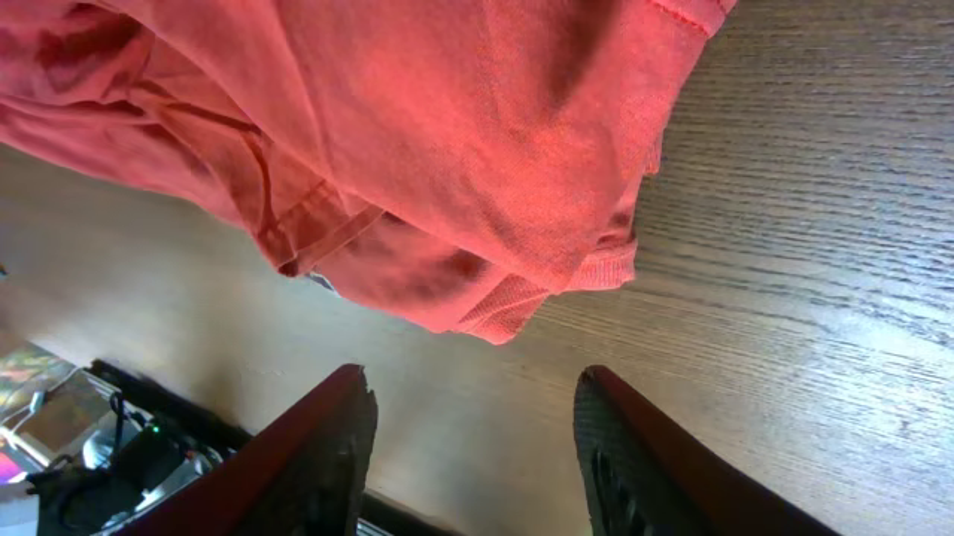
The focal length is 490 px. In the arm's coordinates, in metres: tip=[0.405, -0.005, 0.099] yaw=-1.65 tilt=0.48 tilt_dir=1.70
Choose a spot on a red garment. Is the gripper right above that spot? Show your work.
Red garment: at (415, 136)
Spot straight below the gripper: (576, 278)
Gap right in the image ≈ -0.047 m
Gap up in the image ≈ 0.041 m
Image right, in the arm's axes = (cos(yaw), sin(yaw)) = (cos(-1.65), sin(-1.65)) = (-0.079, -0.997)
Image up, in the arm's axes = (-sin(yaw), cos(yaw)) = (0.997, -0.079)
Move = gap right * image right + gap up * image up = -0.047 * (-0.079, -0.997) + 0.041 * (0.997, -0.079) = (0.045, 0.044) m
Goal = tip + move = (0.405, -0.005) + (0.045, 0.044) = (0.450, 0.039) m
Length of the move = sqrt(0.045^2 + 0.044^2) = 0.063 m
Lined up (within 0.02 m)? 0.063 >= 0.02, so no
